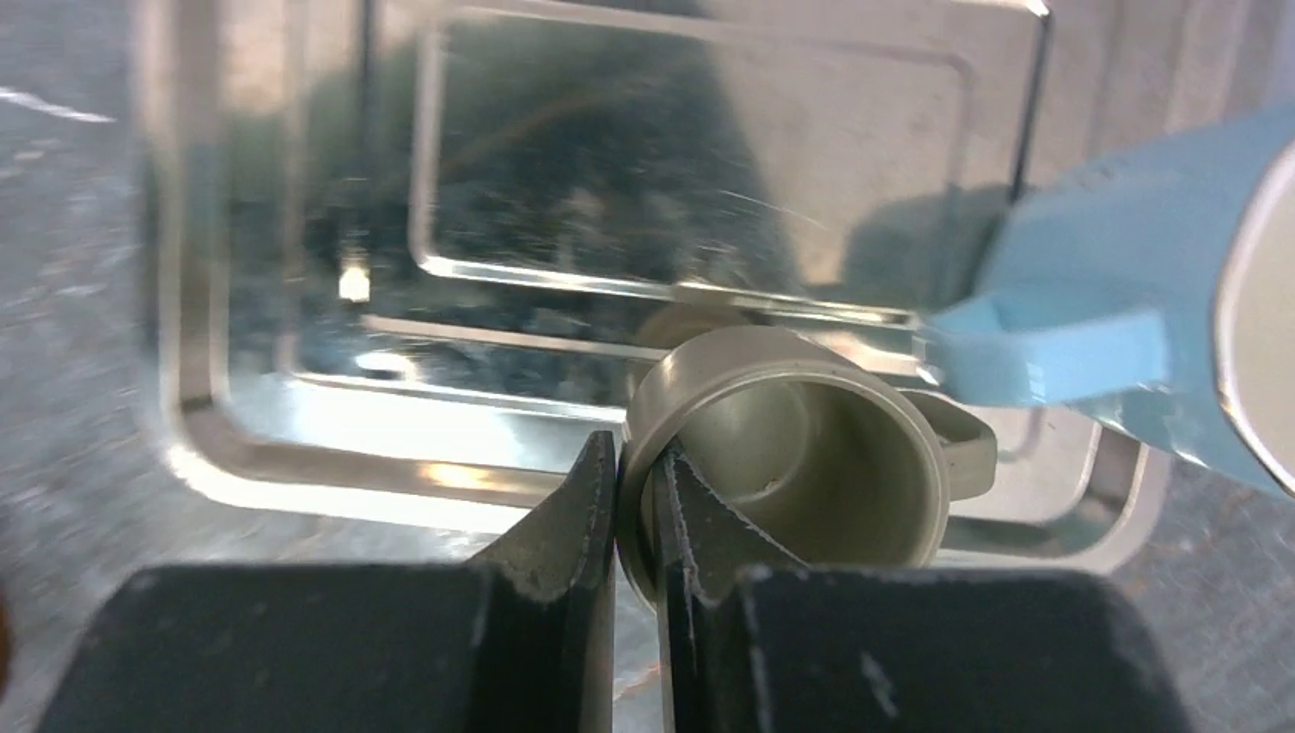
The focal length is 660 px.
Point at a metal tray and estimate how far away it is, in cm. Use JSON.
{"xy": [478, 194], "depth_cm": 21.8}
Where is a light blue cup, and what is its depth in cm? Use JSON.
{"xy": [1126, 316], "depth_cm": 12.9}
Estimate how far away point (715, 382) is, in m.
0.12
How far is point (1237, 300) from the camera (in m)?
0.12
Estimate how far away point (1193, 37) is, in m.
0.21
